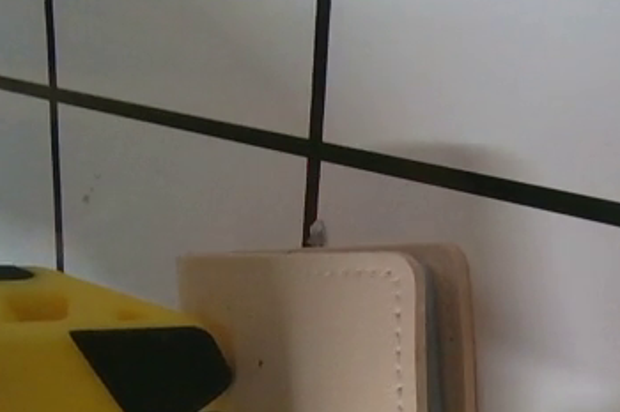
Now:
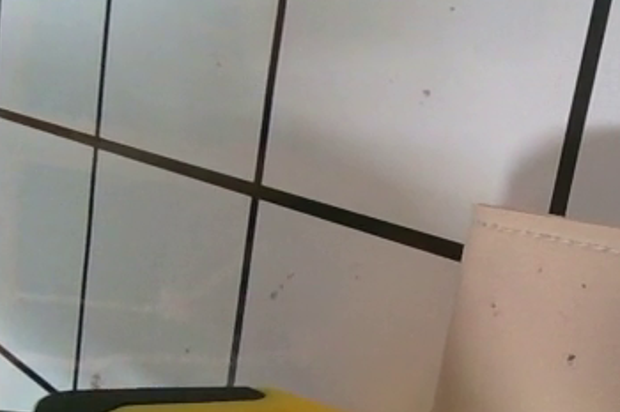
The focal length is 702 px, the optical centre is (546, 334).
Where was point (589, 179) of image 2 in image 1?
[340, 49]
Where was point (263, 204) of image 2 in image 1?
[61, 107]
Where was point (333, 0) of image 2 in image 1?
out of view
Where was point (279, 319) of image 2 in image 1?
[94, 221]
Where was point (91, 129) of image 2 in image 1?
out of view
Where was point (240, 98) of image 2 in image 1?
out of view
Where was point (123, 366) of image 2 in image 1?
out of view
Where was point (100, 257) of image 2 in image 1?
out of view
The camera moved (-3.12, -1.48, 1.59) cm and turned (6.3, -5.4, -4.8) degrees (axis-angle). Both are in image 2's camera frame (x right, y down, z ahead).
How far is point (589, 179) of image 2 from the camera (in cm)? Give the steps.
In image 1: (340, 49)
Lens distortion: small
With the camera's turn undone = (340, 49) rotated by (-6.3, 5.4, 4.8) degrees = (436, 128)
Disparity in x = 436 − 589 = -153 px
Pixels from centre = 436 − 546 = -110 px
Depth = (focal length × move right − pixels from centre × move ahead) / disparity = (702 × (-3.12) − (-110) × 1.59) / (-153) = (-2190.24 − (-174.9)) / (-153) = -2015.34 / (-153) = 13.2 cm
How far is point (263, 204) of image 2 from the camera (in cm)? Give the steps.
In image 1: (61, 107)
Lens distortion: too large to triangulate
Depth ≈ 19.0 cm
